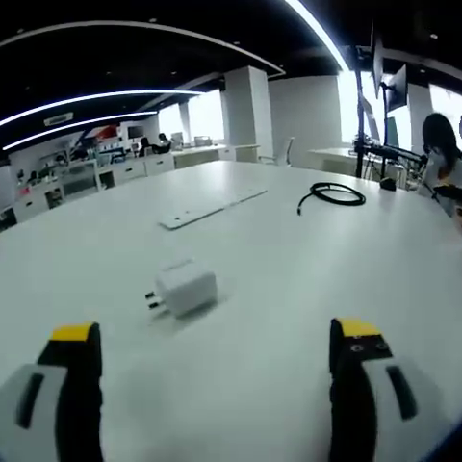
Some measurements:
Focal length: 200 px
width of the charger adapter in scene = 4.4cm
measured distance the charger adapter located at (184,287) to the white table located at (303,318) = 10.8cm
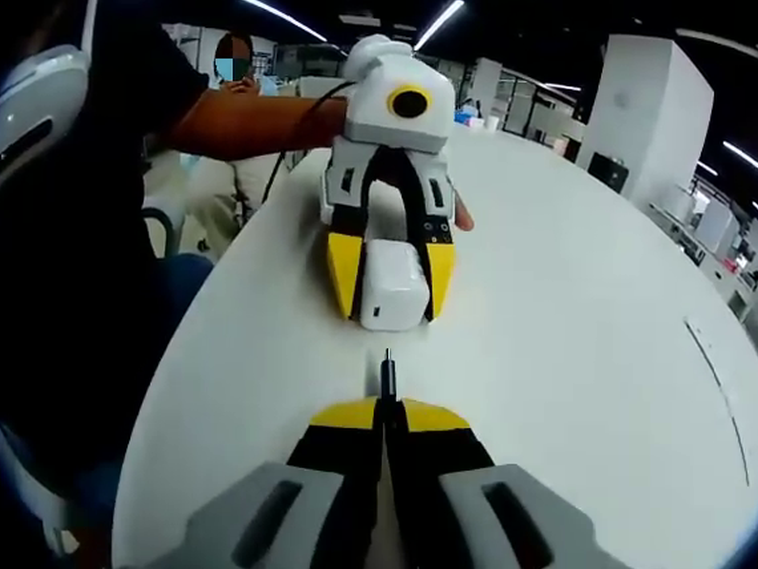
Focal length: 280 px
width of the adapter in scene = 3.7cm
